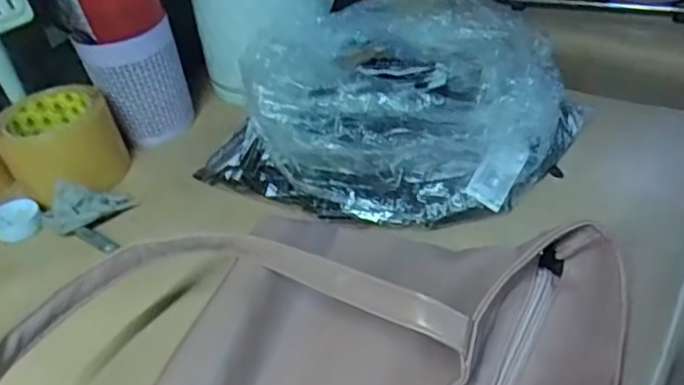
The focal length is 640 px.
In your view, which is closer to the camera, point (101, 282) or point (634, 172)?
point (101, 282)

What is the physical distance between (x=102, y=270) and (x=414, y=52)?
1.238 ft

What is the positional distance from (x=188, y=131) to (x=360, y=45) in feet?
0.694

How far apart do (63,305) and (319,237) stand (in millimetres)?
171

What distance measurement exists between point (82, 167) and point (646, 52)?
0.653m

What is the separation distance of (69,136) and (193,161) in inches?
4.44

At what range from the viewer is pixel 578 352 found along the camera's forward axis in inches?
14.83

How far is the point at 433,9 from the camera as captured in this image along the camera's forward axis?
2.060 ft

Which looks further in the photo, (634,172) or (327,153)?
(634,172)

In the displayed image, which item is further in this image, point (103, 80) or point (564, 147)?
point (103, 80)

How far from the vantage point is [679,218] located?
526 mm

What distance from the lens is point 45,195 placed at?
61.5 centimetres

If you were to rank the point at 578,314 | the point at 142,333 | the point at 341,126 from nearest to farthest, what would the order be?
the point at 578,314 < the point at 142,333 < the point at 341,126

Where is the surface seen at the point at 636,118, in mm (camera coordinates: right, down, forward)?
(287, -72, 610)

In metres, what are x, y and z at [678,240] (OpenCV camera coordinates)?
(0.271, 0.039, 0.502)

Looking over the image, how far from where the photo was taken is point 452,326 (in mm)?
338

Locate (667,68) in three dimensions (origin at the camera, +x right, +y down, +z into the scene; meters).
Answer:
(0.391, -0.149, 0.751)

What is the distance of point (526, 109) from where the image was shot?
1.643 ft

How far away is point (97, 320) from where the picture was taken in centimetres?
45.0

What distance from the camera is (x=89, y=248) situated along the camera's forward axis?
0.565m

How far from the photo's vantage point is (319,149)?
0.509 m

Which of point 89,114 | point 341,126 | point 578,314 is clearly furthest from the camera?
point 89,114

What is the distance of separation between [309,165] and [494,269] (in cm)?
16.9
